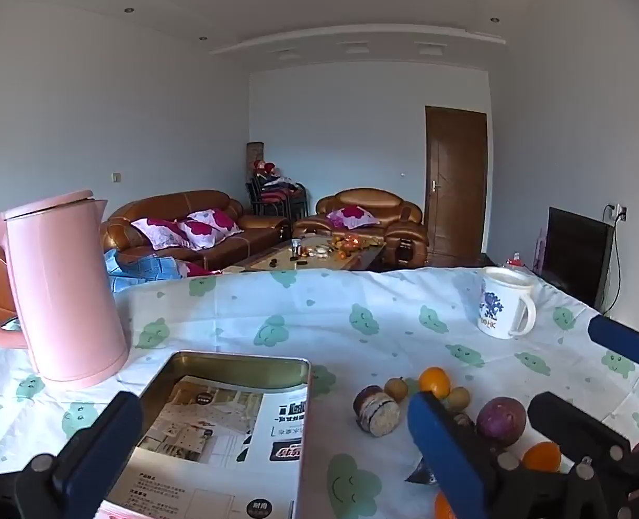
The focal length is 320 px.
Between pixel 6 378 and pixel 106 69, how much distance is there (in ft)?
10.114

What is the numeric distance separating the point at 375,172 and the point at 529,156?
215.6 cm

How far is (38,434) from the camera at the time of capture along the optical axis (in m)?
0.190

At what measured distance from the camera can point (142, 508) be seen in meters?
0.154

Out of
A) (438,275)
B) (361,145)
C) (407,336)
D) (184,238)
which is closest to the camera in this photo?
(407,336)

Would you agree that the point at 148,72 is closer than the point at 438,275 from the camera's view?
No

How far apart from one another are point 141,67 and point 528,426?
369.4 centimetres

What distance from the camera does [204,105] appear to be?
3.526 metres

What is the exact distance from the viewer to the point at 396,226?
359.6 cm

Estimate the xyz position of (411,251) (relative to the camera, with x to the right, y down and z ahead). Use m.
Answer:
(0.977, -0.105, 3.310)

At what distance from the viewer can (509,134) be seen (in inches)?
122.90

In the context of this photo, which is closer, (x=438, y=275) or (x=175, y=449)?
(x=175, y=449)

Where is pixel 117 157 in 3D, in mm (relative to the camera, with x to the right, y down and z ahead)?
(-1799, -1020, 2422)

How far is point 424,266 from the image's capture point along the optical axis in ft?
11.365

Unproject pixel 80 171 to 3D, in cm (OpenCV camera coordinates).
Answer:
(-192.8, -81.8, 204.9)

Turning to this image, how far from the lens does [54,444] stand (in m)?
0.185

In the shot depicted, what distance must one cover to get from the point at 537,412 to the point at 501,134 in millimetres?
4328

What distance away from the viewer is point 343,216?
3.650 metres

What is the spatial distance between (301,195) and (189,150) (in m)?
1.651

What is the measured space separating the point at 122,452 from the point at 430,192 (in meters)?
4.514

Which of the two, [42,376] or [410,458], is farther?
[42,376]

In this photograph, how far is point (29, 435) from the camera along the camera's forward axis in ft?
0.599

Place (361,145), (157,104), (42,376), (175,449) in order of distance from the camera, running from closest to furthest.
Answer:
1. (175,449)
2. (42,376)
3. (157,104)
4. (361,145)
